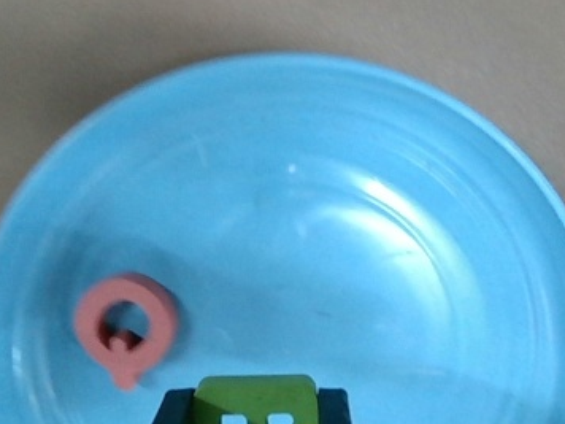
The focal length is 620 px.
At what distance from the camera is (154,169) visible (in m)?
0.193

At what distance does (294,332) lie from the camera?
8.08 inches

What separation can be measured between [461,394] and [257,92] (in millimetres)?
120

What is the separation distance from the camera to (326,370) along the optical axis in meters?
0.208

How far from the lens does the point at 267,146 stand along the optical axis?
0.626 ft

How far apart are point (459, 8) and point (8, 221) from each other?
155 millimetres

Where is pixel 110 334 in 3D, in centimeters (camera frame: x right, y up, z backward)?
(-5.7, -4.1, -20.6)

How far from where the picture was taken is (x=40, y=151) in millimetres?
205

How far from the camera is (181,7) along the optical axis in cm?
19.5

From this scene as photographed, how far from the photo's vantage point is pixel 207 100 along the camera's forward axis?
18.1 centimetres

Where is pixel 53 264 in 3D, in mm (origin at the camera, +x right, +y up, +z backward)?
(-73, -17, -197)

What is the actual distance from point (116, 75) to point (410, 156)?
0.098 meters

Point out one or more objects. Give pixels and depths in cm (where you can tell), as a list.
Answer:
- blue plate (451, 229): 19.4 cm
- red Q-like ring (126, 329)

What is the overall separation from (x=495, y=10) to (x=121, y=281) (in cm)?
14.8

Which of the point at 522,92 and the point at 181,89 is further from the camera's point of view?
the point at 522,92

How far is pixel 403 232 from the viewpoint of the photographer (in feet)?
0.652
